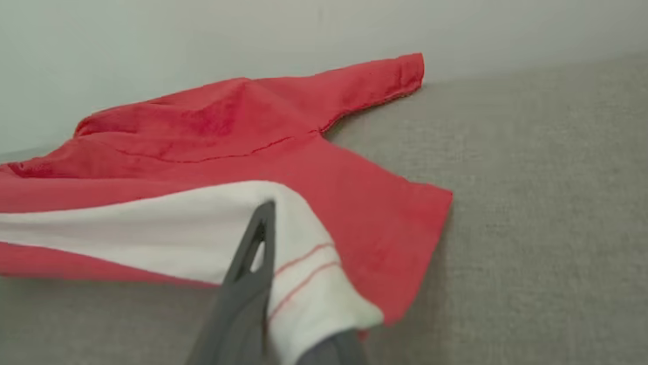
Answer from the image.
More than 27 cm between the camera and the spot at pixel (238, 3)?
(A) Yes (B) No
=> (A) Yes
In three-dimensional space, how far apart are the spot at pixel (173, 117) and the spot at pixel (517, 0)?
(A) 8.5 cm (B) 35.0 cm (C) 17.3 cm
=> (B) 35.0 cm
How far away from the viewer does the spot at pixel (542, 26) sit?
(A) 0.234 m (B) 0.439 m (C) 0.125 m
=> (B) 0.439 m
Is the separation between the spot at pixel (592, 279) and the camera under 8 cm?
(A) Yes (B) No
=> (B) No
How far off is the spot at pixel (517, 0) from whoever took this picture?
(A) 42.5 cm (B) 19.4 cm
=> (A) 42.5 cm
